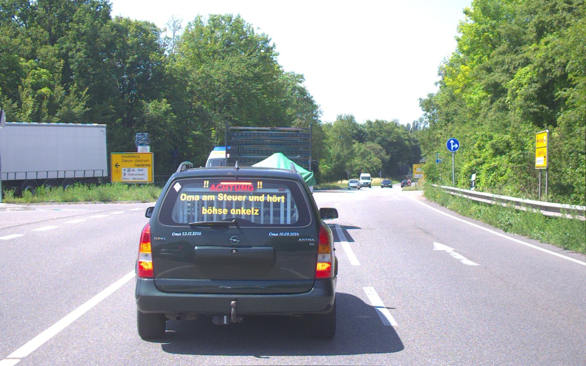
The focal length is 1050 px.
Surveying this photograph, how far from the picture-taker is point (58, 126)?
177 feet

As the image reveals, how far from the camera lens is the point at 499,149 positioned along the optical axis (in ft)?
148

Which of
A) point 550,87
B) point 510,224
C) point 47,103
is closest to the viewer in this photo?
point 510,224

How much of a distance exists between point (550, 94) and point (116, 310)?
103 feet

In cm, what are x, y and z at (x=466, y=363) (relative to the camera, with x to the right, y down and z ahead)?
(132, 137, 783)

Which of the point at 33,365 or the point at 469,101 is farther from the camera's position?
the point at 469,101

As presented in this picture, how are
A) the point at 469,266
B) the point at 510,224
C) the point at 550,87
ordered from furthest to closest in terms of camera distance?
the point at 550,87 > the point at 510,224 > the point at 469,266

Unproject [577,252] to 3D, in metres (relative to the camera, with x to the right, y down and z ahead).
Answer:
(5.05, 1.29, 18.44)

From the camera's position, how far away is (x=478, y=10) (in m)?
54.4

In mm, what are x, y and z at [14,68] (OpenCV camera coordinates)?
(-17571, -6992, 66483)

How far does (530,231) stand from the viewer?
23002mm

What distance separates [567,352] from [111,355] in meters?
3.64

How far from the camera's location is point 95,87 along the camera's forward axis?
68.6m

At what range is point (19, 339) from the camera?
28.6ft

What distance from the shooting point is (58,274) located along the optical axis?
13661 millimetres

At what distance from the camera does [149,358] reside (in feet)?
26.4

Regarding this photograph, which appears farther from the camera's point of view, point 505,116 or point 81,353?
point 505,116

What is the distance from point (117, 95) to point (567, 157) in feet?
150

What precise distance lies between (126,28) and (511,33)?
97.9ft

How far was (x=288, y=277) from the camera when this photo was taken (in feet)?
26.2

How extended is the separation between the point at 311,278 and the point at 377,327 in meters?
1.77

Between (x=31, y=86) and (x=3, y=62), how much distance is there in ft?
10.6

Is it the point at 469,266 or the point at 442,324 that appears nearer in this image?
the point at 442,324
